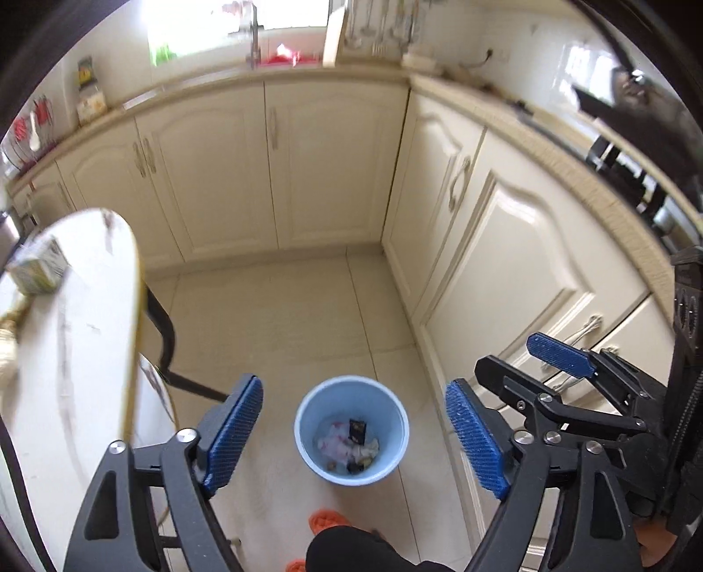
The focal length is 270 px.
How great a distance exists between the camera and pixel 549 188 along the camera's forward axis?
0.297m

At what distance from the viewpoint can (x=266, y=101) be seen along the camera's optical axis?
1.734 feet

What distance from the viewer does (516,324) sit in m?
0.428

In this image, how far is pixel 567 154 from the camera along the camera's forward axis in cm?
24.7

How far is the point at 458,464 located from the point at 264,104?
1058 mm

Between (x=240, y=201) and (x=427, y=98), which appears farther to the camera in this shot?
(x=240, y=201)

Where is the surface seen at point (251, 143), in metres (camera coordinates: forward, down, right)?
(0.613, -0.446, -0.264)

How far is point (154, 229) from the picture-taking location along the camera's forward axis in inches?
28.37

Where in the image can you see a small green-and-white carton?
[38, 269]

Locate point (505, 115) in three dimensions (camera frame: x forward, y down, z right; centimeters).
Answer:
(31.8, -31.5, 24.6)

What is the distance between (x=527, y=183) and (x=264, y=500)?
86.1 centimetres

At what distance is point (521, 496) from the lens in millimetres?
50

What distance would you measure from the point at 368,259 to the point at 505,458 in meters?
1.039

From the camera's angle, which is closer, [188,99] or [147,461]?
[147,461]

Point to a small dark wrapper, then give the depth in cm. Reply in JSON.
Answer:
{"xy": [357, 431], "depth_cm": 66.7}

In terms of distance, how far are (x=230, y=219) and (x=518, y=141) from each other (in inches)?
31.13

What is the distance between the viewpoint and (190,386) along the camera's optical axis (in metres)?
0.419

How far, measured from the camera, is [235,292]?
935mm
